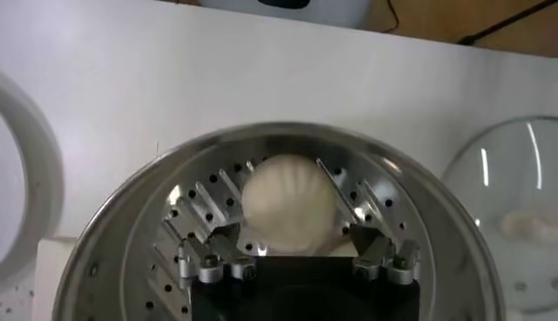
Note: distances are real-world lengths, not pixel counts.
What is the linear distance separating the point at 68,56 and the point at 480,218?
0.61 meters

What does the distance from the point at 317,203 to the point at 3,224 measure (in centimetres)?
41.3

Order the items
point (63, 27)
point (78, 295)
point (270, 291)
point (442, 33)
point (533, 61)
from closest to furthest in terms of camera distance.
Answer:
1. point (270, 291)
2. point (78, 295)
3. point (63, 27)
4. point (533, 61)
5. point (442, 33)

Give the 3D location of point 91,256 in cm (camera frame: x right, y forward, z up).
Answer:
(-12.6, 19.0, -6.2)

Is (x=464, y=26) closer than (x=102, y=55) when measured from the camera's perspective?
No

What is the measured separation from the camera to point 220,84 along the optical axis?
0.39 metres

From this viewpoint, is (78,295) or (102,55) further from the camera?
(102,55)

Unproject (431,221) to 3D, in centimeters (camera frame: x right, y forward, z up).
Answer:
(12.6, 24.4, -4.9)

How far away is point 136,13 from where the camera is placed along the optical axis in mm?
378

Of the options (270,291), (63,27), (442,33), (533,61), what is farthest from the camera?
(442,33)

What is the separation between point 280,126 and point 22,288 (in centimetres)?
46.6

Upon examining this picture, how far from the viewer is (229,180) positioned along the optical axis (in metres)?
0.25

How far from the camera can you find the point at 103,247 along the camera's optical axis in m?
0.20

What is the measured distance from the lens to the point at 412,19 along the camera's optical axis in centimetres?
106.3

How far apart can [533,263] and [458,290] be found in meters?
0.31

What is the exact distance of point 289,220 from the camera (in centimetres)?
21.1

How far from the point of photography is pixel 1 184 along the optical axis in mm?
368

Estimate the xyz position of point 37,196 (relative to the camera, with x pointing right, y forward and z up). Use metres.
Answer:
(-0.331, 0.387, -0.044)

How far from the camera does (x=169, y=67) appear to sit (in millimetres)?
386

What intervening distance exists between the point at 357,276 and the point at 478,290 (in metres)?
0.12

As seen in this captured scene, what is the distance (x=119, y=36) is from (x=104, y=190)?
0.21 metres

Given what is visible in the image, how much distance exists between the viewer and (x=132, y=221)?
23.8 cm

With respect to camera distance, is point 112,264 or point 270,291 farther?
point 112,264
